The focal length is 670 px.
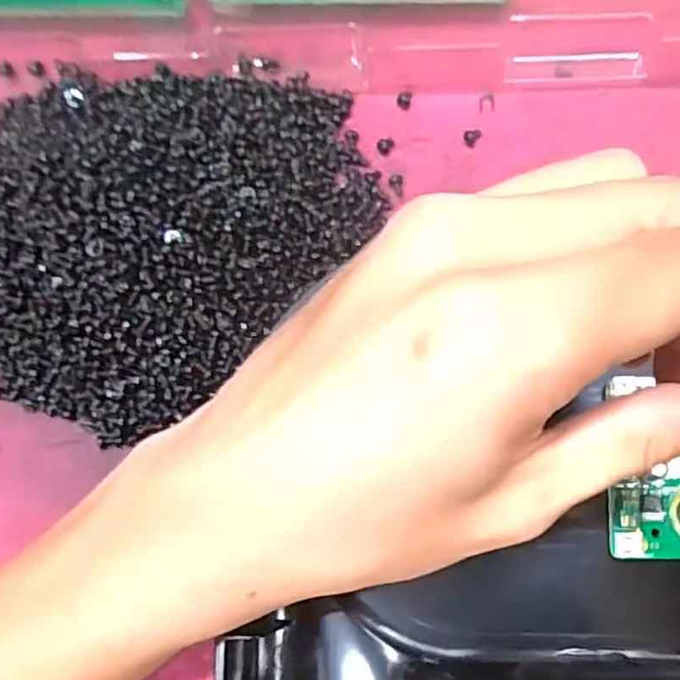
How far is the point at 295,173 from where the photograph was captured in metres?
0.257

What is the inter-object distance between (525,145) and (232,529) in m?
0.178

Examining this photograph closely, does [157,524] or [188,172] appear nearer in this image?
[157,524]

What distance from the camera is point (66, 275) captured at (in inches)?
9.56

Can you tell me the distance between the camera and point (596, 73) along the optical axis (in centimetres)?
25.2

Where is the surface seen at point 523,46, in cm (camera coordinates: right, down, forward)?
(6.9, -10.0, 25.8)

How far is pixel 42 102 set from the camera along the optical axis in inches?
10.93

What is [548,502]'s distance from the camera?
13.0 cm

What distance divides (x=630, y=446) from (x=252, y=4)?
214 mm

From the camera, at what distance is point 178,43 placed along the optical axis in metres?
0.275

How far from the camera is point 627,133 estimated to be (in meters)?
0.246

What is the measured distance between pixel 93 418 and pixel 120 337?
0.031 metres

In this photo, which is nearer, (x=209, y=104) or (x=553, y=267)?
(x=553, y=267)

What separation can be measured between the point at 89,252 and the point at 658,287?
187 millimetres

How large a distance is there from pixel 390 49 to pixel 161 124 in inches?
3.34

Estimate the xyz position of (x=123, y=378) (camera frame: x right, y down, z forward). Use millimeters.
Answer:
(-69, 16, 239)

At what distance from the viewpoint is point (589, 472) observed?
0.130 m

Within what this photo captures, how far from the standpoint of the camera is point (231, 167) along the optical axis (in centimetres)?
25.4

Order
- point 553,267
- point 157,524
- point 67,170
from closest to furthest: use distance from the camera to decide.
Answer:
point 553,267, point 157,524, point 67,170

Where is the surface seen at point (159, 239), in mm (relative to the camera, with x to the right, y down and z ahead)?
(-54, -28, 238)

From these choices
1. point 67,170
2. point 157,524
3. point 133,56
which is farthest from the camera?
point 133,56

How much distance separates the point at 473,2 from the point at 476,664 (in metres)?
0.231

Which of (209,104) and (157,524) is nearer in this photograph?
(157,524)
